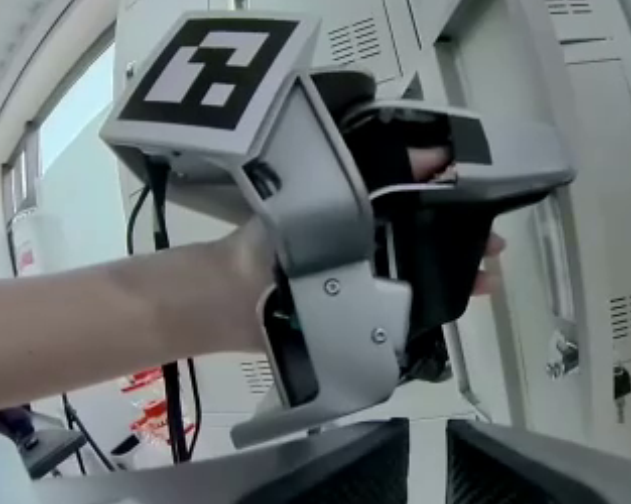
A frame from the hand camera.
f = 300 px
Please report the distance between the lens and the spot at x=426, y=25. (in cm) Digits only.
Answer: 32.6
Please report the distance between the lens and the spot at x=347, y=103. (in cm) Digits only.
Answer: 12.0
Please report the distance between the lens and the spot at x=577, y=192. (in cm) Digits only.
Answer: 10.9
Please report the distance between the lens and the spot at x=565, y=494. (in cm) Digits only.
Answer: 3.1
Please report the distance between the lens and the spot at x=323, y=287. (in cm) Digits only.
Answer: 11.9
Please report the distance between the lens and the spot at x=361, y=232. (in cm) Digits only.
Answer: 10.9
